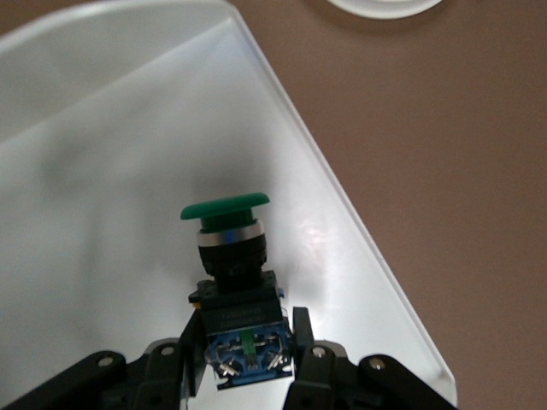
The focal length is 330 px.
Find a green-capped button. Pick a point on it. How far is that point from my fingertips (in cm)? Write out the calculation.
Where the fingertips would meet: at (253, 326), depth ≈ 16.4 cm
Green-capped button: at (225, 213), depth ≈ 14.0 cm
Ahead = object depth - fingertip depth = 14.0 - 16.4 = -2.4 cm
Right of the fingertips ≈ -1.0 cm
Down from the fingertips ≈ -5.7 cm
Total distance = √(ahead² + right² + down²) = √((-2.4)² + (-1.0)² + (-5.7)²) = 6.3 cm
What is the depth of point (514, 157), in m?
0.268
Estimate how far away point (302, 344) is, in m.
0.124
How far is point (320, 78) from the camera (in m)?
0.264
